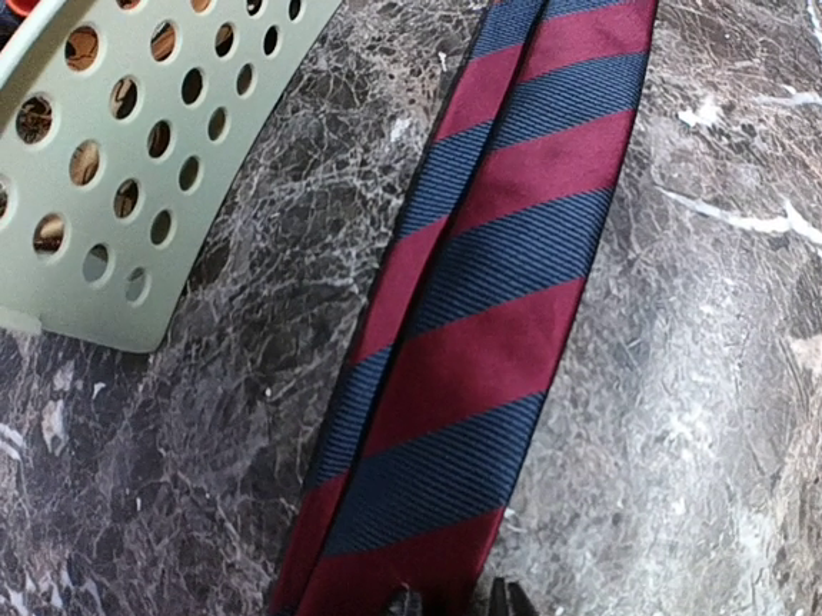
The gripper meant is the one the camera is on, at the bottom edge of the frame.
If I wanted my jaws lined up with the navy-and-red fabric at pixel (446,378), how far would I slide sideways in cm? 0.2 left
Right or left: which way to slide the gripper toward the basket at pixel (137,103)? left
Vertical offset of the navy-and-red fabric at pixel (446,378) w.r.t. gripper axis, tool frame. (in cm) 3.8 up
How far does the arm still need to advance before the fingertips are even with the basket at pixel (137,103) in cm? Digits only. 2.6
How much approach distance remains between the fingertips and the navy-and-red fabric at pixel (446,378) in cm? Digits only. 3.1
